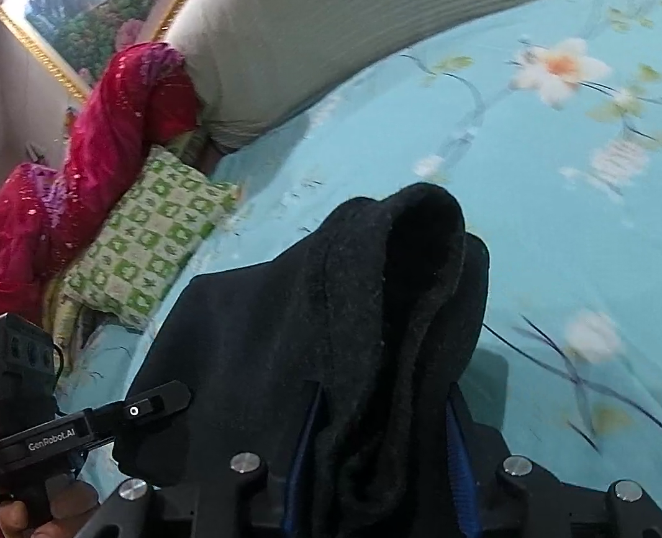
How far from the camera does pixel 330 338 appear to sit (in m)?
0.119

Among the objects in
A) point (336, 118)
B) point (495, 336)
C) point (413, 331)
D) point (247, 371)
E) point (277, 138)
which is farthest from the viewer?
point (277, 138)

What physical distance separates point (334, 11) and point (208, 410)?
565mm

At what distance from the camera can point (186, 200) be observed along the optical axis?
702 millimetres

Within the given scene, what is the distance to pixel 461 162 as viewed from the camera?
0.317m

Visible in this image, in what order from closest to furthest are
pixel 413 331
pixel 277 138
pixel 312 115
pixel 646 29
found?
1. pixel 413 331
2. pixel 646 29
3. pixel 312 115
4. pixel 277 138

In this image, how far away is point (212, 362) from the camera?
213 millimetres

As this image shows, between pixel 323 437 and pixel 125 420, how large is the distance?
0.165 meters

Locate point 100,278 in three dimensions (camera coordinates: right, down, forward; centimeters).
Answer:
(-43.0, 1.1, 61.8)

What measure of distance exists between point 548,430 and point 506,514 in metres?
0.106

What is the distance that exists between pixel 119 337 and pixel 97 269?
5.19 inches

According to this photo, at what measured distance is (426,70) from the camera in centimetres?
43.0

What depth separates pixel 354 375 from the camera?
99 millimetres

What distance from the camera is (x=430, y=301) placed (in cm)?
11.0

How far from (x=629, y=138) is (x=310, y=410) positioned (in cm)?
27.9

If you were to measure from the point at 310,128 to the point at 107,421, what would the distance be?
1.775ft

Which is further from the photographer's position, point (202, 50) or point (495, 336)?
point (202, 50)

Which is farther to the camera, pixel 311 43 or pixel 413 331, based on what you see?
pixel 311 43

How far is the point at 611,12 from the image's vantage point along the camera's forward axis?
0.848ft

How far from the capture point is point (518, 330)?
18.9 centimetres

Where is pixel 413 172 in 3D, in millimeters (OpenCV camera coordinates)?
(78, -95, 358)

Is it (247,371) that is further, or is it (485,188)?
(485,188)

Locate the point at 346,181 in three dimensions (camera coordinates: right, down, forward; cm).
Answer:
(1.6, -10.3, 44.0)
